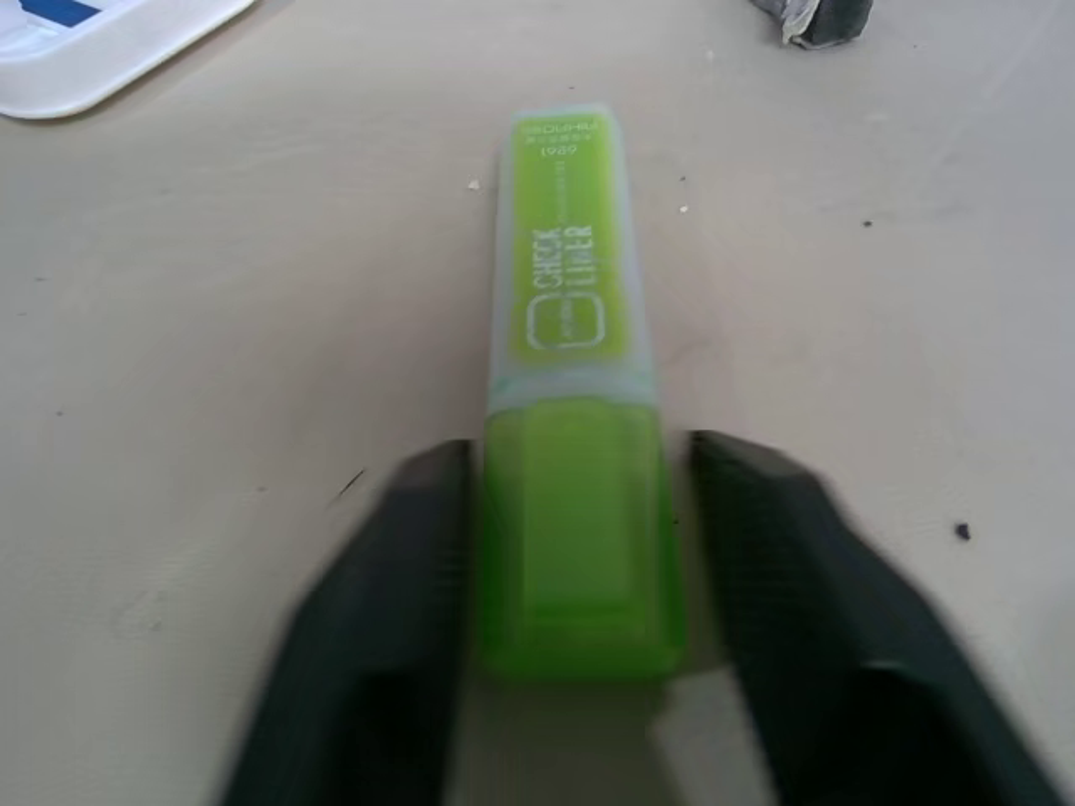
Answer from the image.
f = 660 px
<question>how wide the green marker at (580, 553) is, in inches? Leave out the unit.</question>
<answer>0.9</answer>
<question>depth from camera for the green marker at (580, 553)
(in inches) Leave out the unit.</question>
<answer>3.1</answer>
